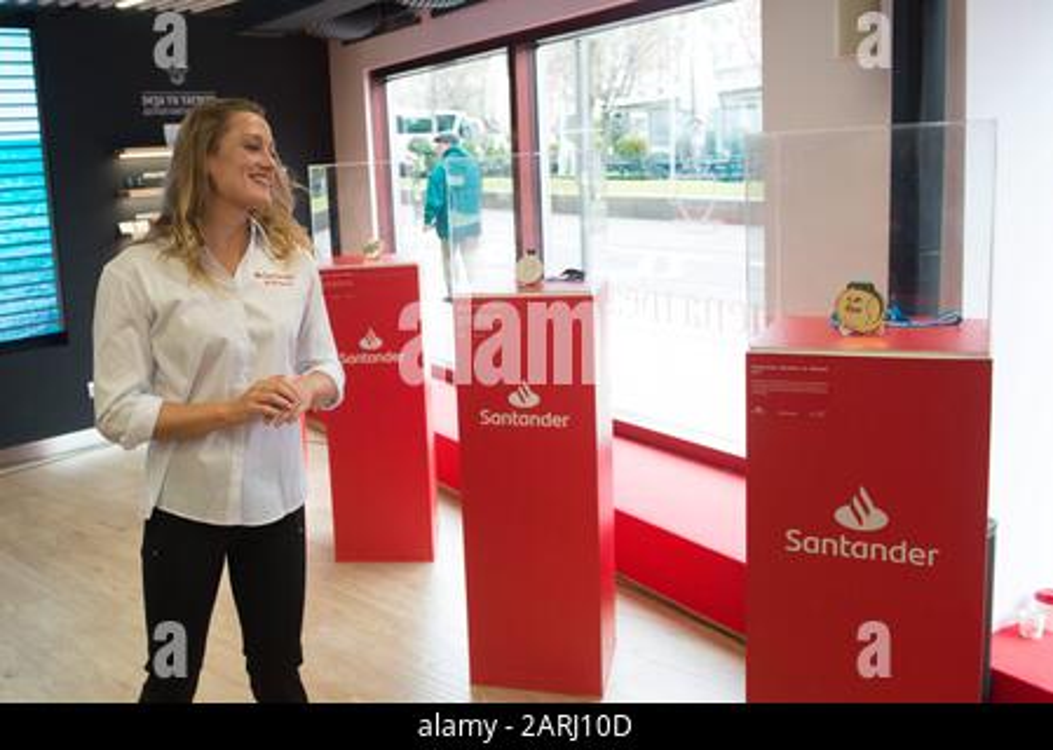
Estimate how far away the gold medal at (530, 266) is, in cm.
306.3
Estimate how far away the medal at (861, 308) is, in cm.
226.4
